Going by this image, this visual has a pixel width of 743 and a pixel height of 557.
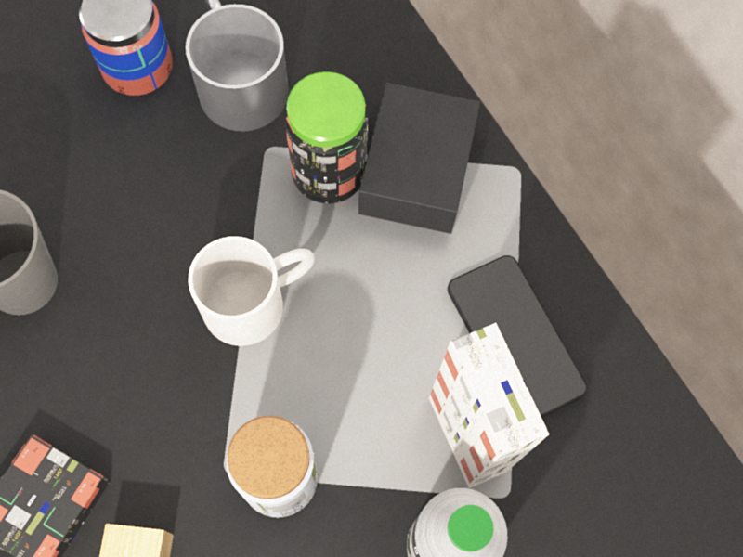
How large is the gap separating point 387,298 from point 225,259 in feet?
0.50

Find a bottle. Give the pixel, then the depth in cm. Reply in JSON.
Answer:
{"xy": [458, 526], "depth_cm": 64.0}

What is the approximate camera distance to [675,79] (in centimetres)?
112.4

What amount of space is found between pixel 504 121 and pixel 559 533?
94.6cm

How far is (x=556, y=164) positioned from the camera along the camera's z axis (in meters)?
1.53

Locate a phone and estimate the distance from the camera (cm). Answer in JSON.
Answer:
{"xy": [520, 330], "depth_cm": 86.4}

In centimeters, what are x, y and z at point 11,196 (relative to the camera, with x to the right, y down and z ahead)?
(-29.5, -6.7, 79.0)

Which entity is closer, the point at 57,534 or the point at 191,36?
the point at 57,534

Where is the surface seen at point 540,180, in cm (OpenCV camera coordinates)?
(28.4, -16.4, 161.6)

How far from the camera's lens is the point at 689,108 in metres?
1.13

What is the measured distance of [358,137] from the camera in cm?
80.9

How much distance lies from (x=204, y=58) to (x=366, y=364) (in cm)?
33.5

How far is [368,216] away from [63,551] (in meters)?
0.39

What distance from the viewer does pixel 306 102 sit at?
0.80 m

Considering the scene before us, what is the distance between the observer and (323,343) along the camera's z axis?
0.86m

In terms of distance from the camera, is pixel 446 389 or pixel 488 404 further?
pixel 446 389

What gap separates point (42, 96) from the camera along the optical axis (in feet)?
3.08

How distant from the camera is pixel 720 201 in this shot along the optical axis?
117.0 centimetres

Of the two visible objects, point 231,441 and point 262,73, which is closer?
point 231,441
